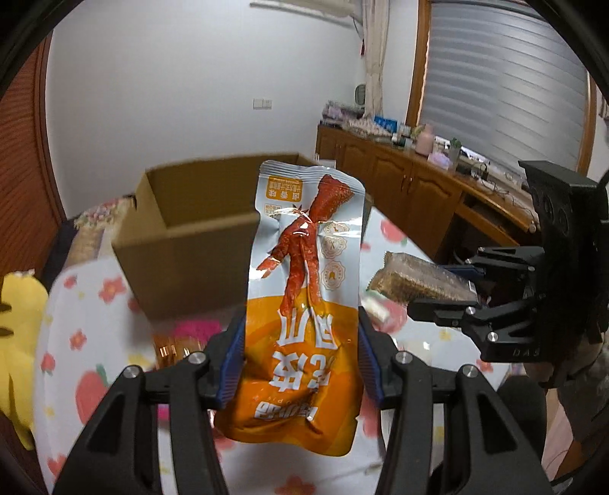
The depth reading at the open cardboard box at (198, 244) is 21 cm.
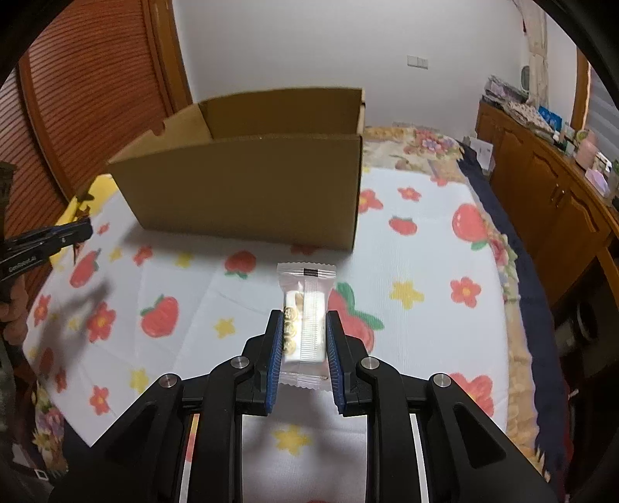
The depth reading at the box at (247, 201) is 22 cm.
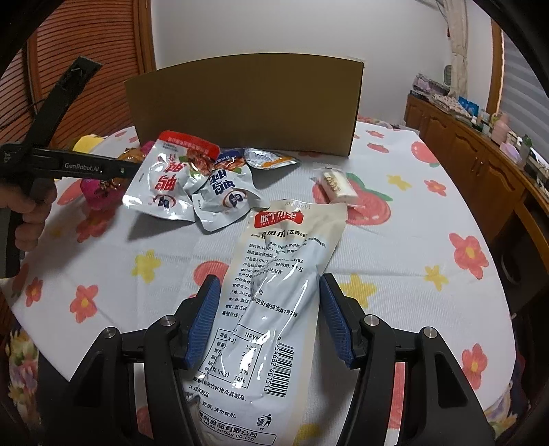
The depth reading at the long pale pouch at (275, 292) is 11 cm.
